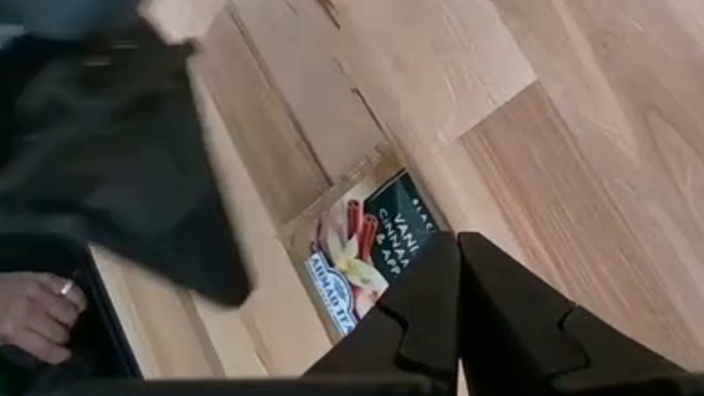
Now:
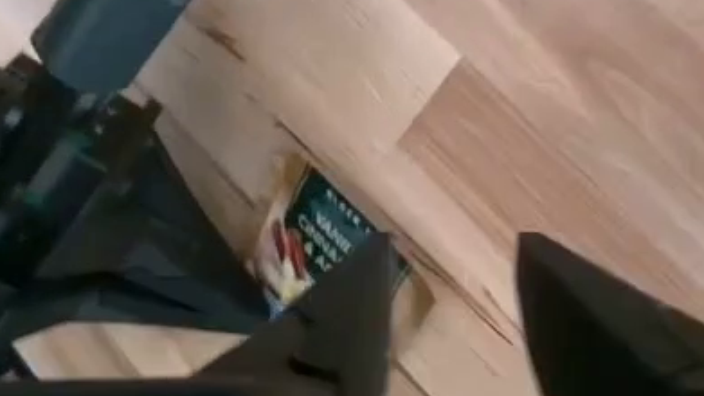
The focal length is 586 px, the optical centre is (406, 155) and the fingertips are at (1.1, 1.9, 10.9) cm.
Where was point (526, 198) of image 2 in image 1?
[561, 219]
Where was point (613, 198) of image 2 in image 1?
[639, 241]
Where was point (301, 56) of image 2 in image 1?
[391, 36]
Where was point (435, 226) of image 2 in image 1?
[476, 224]
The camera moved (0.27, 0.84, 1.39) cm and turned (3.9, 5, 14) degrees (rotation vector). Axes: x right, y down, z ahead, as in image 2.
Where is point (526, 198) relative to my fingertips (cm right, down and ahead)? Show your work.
In image 1: (561, 219)
Lens distortion: small
Corrected for the turn = (561, 219) rotated by (-3.9, -5, -14) degrees = (524, 225)
Parallax in y = 225 − 198 = 27 px
Pixels from centre = 225 − 155 = 70 px
Depth = (focal length × move down − pixels from centre × move ahead) / parallax = (586 × 0.84 − 70 × 1.39) / 27 = (492.24 − 97.3) / 27 = 394.94 / 27 = 14.6 cm
Right of the camera = (x − centre x) × depth / focal length = (526 − 406) × 14.6 / 586 = 3.0 cm
Down from the camera = (y − centre y) × depth / focal length = (198 − 155) × 14.6 / 586 = 1.1 cm
Offset = (right, down, depth) − fingertips = (3.0, 1.1, 14.6) − (1.1, 1.9, 10.9) = (1.9, -0.8, 3.7) cm
Between the fingers? no
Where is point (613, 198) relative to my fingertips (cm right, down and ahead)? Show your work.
In image 1: (639, 241)
Lens distortion: small
Corrected for the turn = (639, 241) rotated by (-3.9, -5, -14) degrees = (602, 227)
Parallax in y = 227 − 198 = 29 px
Pixels from centre = 227 − 155 = 72 px
Depth = (focal length × move down − pixels from centre × move ahead) / parallax = (586 × 0.84 − 72 × 1.39) / 29 = (492.24 − 100.08) / 29 = 392.16 / 29 = 13.5 cm
Right of the camera = (x − centre x) × depth / focal length = (613 − 406) × 13.5 / 586 = 4.8 cm
Down from the camera = (y − centre y) × depth / focal length = (198 − 155) × 13.5 / 586 = 1.0 cm
Offset = (right, down, depth) − fingertips = (4.8, 1.0, 13.5) − (1.1, 1.9, 10.9) = (3.7, -0.9, 2.6) cm
Between the fingers? no
